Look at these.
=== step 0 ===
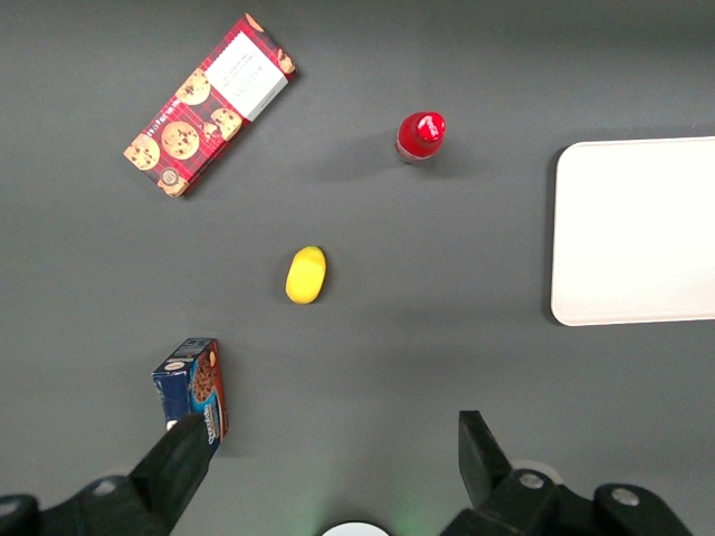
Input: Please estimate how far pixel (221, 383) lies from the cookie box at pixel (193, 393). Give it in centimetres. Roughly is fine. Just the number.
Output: 11
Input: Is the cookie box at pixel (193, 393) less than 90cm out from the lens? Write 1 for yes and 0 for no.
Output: 1
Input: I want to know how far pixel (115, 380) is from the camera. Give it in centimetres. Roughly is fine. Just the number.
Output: 66
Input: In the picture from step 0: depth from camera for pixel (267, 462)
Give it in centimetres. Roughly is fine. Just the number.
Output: 70
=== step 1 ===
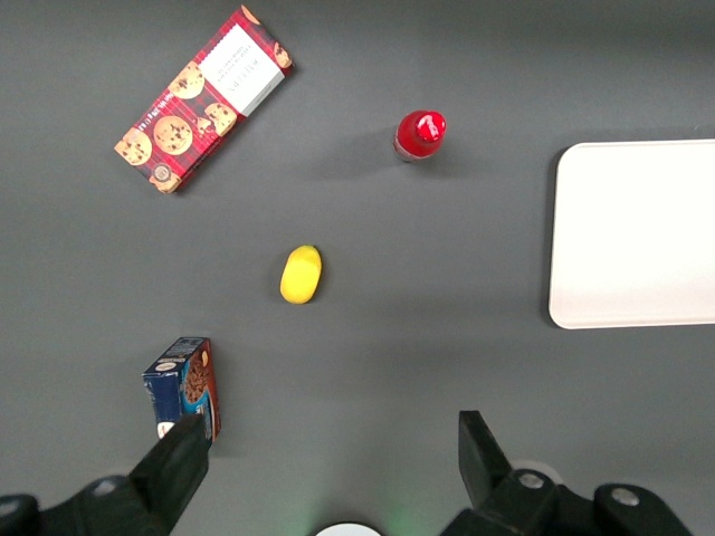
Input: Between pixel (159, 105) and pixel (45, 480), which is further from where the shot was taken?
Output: pixel (45, 480)
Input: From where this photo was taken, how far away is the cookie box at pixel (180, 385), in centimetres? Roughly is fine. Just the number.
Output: 53
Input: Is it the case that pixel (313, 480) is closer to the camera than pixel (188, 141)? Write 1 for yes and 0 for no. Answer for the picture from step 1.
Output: 0
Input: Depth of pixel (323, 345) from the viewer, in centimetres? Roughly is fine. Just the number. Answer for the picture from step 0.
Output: 66
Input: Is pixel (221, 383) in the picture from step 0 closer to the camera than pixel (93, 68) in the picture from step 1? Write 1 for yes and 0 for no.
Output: 0
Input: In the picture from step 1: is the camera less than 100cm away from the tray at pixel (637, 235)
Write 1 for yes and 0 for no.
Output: 1
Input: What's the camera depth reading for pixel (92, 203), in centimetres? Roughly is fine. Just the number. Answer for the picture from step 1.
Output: 59
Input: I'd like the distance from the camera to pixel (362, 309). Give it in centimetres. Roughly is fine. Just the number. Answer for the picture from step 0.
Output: 65
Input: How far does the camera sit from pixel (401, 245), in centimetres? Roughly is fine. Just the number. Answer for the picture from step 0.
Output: 63
